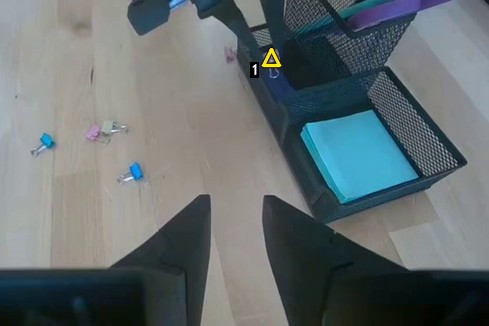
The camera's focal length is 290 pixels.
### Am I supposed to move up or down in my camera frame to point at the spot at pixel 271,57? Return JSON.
{"estimate": "up"}

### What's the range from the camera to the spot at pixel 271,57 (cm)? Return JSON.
{"estimate_cm": 29.8}

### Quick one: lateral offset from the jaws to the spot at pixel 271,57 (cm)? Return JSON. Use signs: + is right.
{"right_cm": 4.7}

